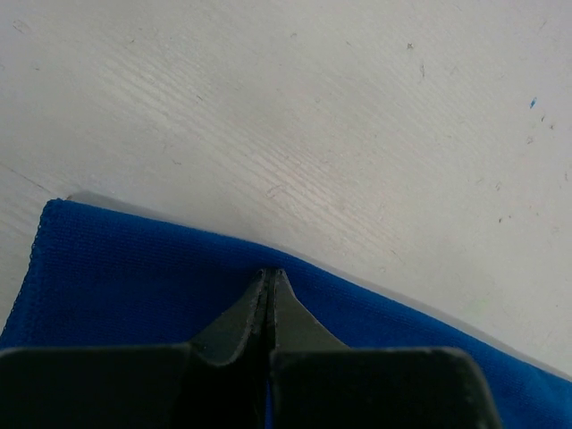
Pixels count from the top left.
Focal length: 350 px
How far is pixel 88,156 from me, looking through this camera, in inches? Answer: 5.2 inches
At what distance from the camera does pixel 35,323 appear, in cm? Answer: 12.9 centimeters
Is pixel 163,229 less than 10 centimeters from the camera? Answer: no
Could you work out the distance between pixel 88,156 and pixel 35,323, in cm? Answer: 6.5 centimeters
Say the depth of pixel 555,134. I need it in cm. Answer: 18.7 centimeters
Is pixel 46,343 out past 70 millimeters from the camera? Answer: yes
